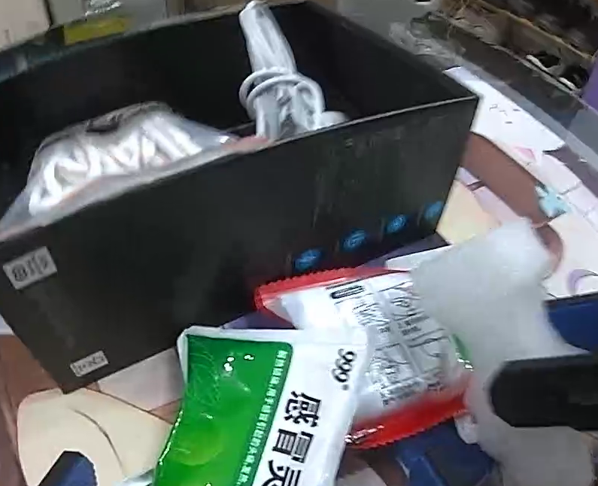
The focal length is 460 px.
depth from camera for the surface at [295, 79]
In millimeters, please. About 182 mm.
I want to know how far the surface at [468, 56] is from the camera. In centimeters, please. Maybe 42.2 cm.
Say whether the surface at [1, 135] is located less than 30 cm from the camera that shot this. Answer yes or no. Yes.
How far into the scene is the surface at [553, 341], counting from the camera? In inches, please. 4.7 in from the camera.
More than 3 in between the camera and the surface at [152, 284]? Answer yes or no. Yes.
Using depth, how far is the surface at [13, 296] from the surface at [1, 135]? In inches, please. Somewhere around 4.3 in.
